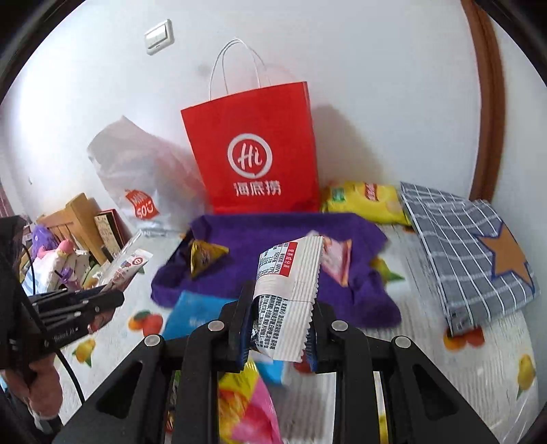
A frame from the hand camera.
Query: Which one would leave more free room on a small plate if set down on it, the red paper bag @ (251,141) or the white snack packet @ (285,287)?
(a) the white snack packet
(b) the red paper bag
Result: (a)
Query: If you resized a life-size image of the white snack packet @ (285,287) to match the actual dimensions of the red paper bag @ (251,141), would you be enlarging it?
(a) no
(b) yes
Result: (b)
